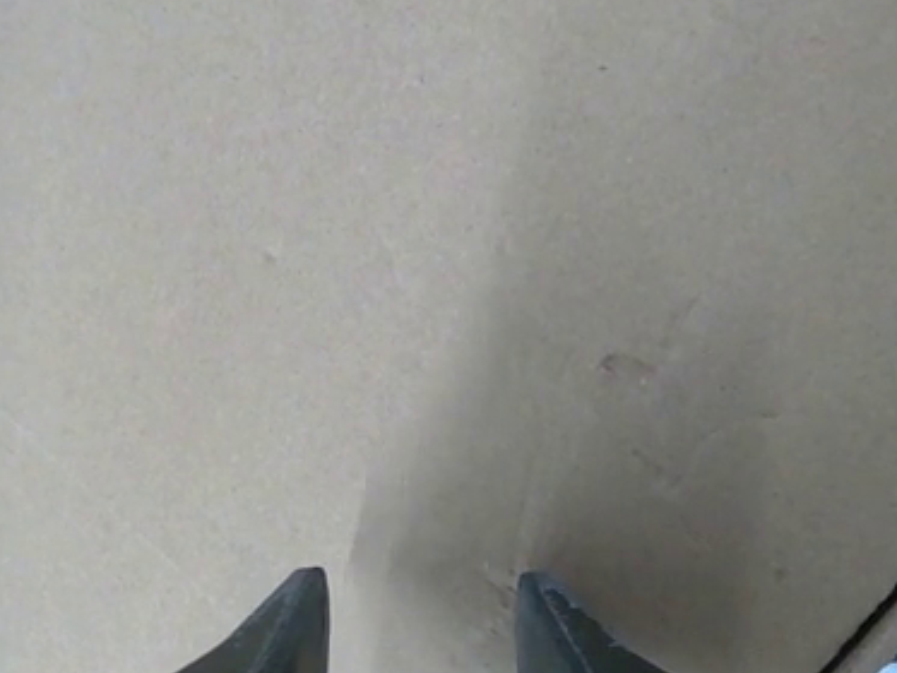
Q1. What is the depth value of the cardboard at (688, 251)? In centimeters, please. Format: JSON
A1. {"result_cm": 13}

Q2. Which way should the end effector shift to line up with the cardboard at (688, 251), left or right? Format: JSON
A2. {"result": "right"}

